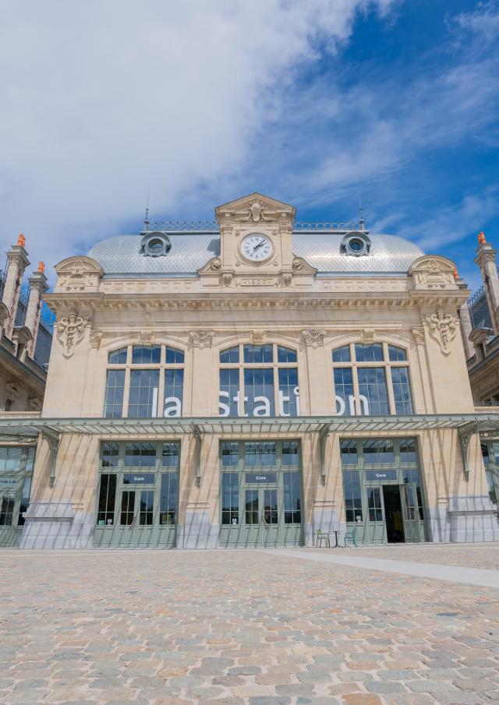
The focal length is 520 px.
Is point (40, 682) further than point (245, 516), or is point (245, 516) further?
point (245, 516)

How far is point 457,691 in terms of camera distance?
342 cm

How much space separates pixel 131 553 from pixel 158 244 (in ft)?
64.1

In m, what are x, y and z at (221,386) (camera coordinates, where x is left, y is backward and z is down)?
(1.51, -27.56, 1.83)

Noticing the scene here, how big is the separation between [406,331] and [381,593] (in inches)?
898

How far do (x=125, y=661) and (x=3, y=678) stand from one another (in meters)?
0.91

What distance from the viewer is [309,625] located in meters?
5.55

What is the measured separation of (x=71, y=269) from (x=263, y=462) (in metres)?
15.4

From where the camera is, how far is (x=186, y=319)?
28750 millimetres

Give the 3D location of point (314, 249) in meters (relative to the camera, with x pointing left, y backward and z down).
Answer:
(-4.10, -32.66, -6.49)

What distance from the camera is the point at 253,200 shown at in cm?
3098

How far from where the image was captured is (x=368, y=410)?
89.2 feet

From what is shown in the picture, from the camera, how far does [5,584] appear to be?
30.1 ft

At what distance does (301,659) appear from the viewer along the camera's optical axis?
428 cm

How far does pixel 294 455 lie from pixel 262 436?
6.36 ft

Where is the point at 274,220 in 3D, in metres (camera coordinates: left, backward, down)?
(-1.51, -30.94, -7.87)

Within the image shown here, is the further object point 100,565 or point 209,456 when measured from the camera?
point 209,456

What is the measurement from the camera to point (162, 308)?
28766 millimetres

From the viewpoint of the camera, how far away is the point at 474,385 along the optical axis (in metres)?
36.1

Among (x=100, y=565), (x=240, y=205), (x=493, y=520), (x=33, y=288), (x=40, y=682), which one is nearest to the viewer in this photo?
(x=40, y=682)

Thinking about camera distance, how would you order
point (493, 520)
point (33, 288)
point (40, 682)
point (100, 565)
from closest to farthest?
point (40, 682) → point (100, 565) → point (493, 520) → point (33, 288)

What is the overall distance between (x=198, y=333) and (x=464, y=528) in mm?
16516
